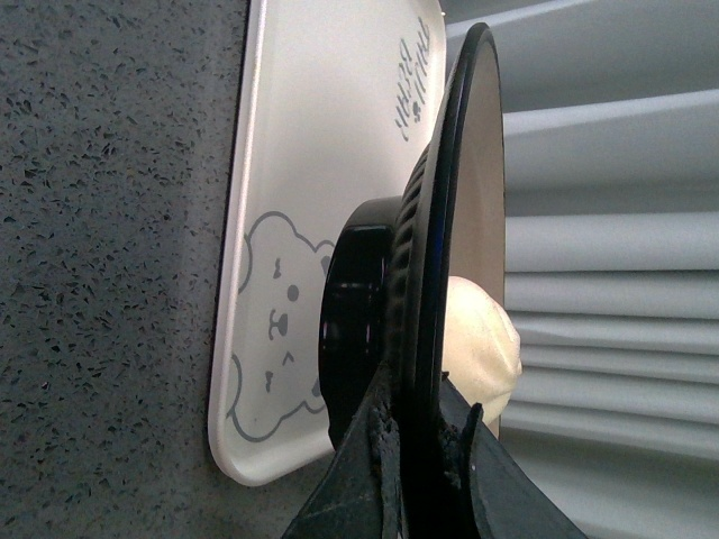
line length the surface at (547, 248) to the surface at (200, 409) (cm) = 35.4
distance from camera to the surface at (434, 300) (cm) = 8.0
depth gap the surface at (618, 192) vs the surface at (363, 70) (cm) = 11.5
